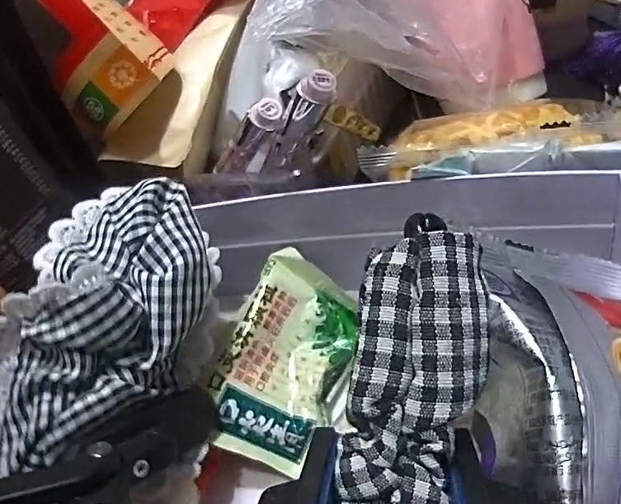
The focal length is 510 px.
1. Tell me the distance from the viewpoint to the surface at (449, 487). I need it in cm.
Somewhere near 9.1 cm.
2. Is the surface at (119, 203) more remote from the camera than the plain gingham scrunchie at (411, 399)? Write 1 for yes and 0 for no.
1
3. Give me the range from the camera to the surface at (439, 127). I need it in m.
About 0.188 m.
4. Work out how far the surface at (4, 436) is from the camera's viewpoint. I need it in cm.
It's roughly 12.1 cm from the lens.
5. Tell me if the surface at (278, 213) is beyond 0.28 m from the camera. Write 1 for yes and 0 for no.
0
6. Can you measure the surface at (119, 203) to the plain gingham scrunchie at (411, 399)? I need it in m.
My estimate is 0.113 m.
